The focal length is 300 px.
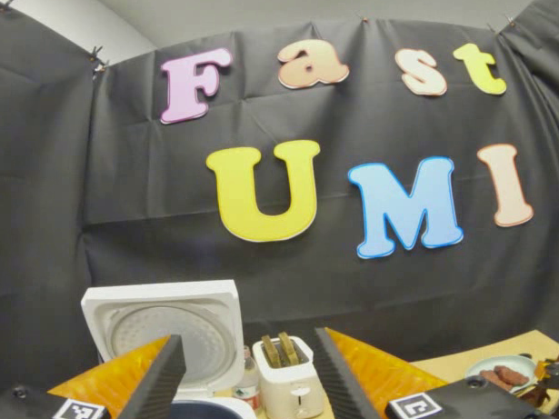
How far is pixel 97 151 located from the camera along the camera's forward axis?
1010 mm

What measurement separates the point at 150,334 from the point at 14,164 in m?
0.808

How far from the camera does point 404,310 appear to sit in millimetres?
845

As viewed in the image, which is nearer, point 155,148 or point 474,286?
point 474,286

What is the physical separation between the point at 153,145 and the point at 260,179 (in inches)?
17.51

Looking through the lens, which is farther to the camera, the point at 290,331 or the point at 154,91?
the point at 154,91

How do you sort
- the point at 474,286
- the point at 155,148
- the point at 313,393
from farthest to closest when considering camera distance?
the point at 155,148 > the point at 474,286 > the point at 313,393

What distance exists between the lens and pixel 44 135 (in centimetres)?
78.6

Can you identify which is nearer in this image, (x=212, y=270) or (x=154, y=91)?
(x=212, y=270)

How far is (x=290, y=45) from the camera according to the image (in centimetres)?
99.9

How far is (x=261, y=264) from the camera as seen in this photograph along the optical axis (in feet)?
2.961

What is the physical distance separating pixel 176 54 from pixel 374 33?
34.04 inches

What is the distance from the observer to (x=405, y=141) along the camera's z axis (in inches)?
35.03

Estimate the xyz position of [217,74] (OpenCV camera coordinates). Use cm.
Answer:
(-23.0, -61.1, 101.6)

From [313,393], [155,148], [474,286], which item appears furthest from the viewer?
[155,148]

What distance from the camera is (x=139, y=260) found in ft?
3.049

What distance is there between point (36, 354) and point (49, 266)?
0.365 m

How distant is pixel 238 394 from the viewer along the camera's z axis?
538 mm

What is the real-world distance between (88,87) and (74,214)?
0.707 meters

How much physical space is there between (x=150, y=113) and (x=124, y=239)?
0.577m

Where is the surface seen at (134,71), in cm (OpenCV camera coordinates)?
(-64.4, -73.1, 107.4)

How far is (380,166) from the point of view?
35.10 inches

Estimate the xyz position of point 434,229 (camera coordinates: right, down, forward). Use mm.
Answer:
(509, 73, 855)
